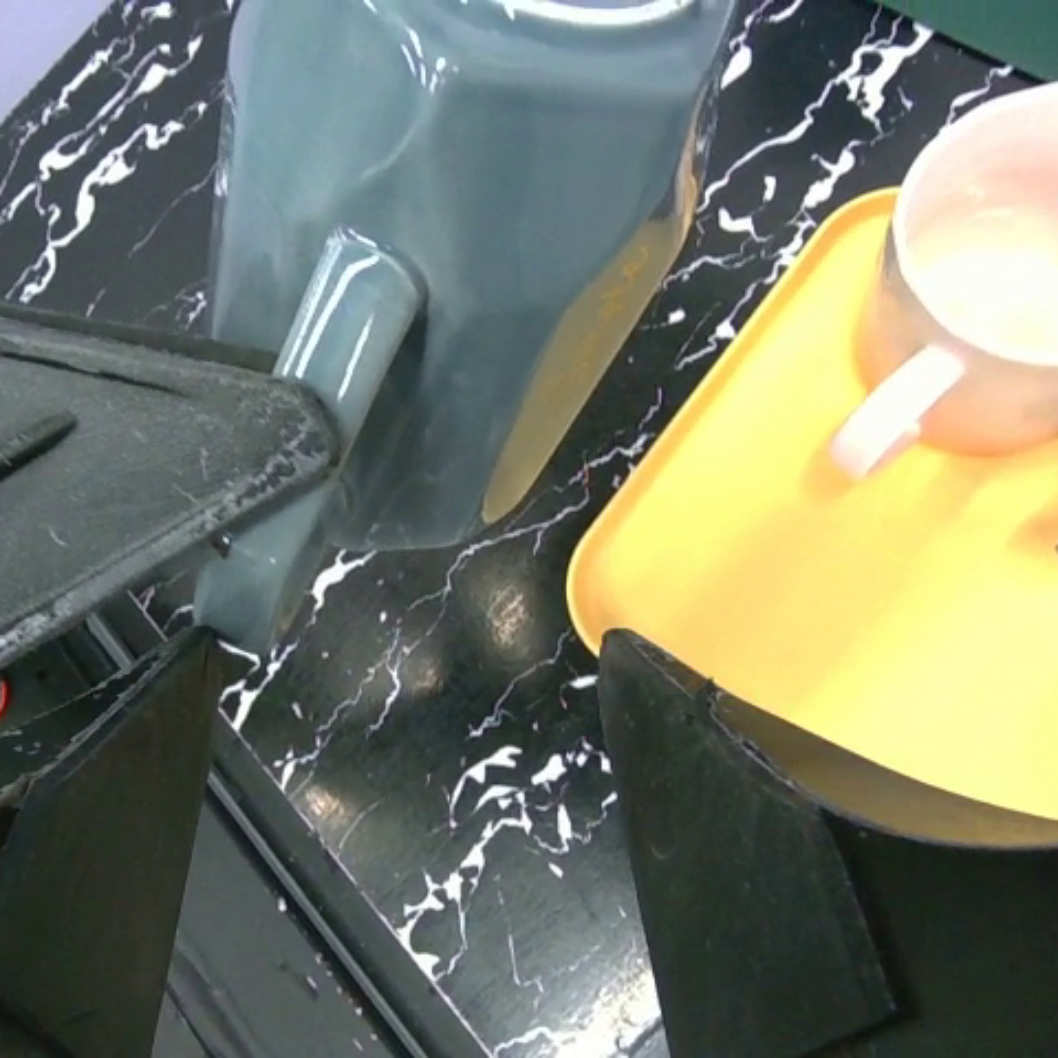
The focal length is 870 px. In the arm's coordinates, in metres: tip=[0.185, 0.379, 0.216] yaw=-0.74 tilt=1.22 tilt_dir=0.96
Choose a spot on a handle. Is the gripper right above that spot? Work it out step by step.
Handle: at (884, 424)
Spot straight below the gripper: (585, 746)
Gap right in the image ≈ 0.105 m
Gap up in the image ≈ 0.079 m
Image right, in the arm's axes = (cos(yaw), sin(yaw)) = (cos(-0.74), sin(-0.74)) = (0.738, -0.674)
Image up, in the arm's axes = (-sin(yaw), cos(yaw)) = (0.674, 0.738)
Move = gap right · image right + gap up · image up = 0.105 · (0.738, -0.674) + 0.079 · (0.674, 0.738) = (0.131, -0.012) m
Goal = tip + move = (0.185, 0.379) + (0.131, -0.012) = (0.316, 0.367) m
Length of the move = √(0.131² + (-0.012)²) = 0.132 m
Lined up (within 0.02 m)? 0.132 ≥ 0.02, so no
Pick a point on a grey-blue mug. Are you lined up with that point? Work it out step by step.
Grey-blue mug: at (459, 177)
Spot straight below the gripper: (585, 746)
Gap right in the image ≈ 0.028 m (as if seen from straight overhead; perspective puts the point's pixel left of the landing spot)
Gap up in the image ≈ 0.047 m
Image right, in the arm's axes = (cos(yaw), sin(yaw)) = (cos(-0.74), sin(-0.74)) = (0.738, -0.674)
Image up, in the arm's axes = (-sin(yaw), cos(yaw)) = (0.674, 0.738)
Move = gap right · image right + gap up · image up = 0.028 · (0.738, -0.674) + 0.047 · (0.674, 0.738) = (0.052, 0.016) m
Goal = tip + move = (0.185, 0.379) + (0.052, 0.016) = (0.237, 0.395) m
Length of the move = √(0.052² + 0.016²) = 0.054 m
Lined up (within 0.02 m)? 0.054 ≥ 0.02, so no
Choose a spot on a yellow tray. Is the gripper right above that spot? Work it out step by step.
Yellow tray: at (900, 611)
Spot straight below the gripper: (585, 746)
Gap right in the image ≈ 0.114 m
Gap up in the image ≈ 0.041 m
Image right, in the arm's axes = (cos(yaw), sin(yaw)) = (cos(-0.74), sin(-0.74)) = (0.738, -0.674)
Image up, in the arm's axes = (-sin(yaw), cos(yaw)) = (0.674, 0.738)
Move = gap right · image right + gap up · image up = 0.114 · (0.738, -0.674) + 0.041 · (0.674, 0.738) = (0.112, -0.047) m
Goal = tip + move = (0.185, 0.379) + (0.112, -0.047) = (0.297, 0.332) m
Length of the move = √(0.112² + (-0.047)²) = 0.121 m
Lined up (within 0.02 m)? 0.121 ≥ 0.02, so no
